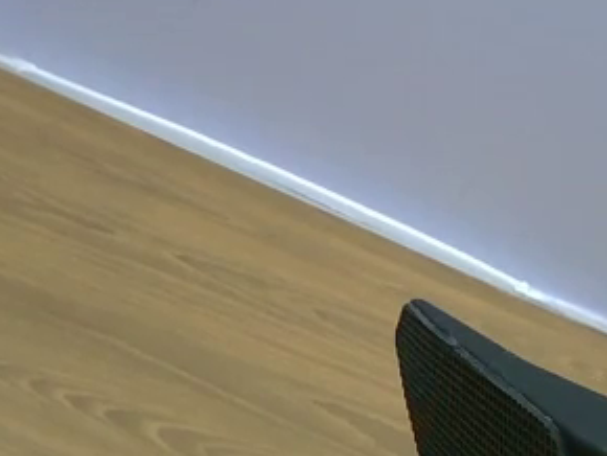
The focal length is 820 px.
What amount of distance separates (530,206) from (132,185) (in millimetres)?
378

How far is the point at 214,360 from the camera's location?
0.581 metres

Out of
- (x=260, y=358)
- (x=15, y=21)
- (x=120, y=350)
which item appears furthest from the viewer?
(x=15, y=21)

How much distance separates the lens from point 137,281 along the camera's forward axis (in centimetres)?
60.4

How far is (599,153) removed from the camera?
0.768 metres

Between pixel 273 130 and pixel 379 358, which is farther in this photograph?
pixel 273 130

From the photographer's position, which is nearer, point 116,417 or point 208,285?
point 116,417

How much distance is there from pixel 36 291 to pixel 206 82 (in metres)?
0.291

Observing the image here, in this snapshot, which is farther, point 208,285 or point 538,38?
point 538,38

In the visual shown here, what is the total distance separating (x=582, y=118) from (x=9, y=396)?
53.6cm

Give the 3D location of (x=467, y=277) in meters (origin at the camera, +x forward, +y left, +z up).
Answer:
(0.809, -0.154, -0.047)

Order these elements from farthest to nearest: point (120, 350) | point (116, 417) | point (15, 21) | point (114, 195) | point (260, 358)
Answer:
1. point (15, 21)
2. point (114, 195)
3. point (260, 358)
4. point (120, 350)
5. point (116, 417)

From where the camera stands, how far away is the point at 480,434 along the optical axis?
4.40 inches

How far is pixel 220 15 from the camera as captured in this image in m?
0.720

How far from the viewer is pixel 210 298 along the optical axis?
0.627 meters

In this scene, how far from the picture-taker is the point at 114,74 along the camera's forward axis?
76.2 cm

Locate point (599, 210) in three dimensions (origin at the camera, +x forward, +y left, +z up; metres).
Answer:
(0.803, -0.273, 0.017)

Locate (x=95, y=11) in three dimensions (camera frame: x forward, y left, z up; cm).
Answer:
(72.6, 19.0, 19.7)

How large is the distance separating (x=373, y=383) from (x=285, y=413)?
3.62 inches

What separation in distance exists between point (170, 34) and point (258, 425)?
36.8 cm

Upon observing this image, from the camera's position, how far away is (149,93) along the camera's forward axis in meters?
0.771

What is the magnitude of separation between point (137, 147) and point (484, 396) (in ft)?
2.124

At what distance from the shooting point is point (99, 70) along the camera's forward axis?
0.760 metres
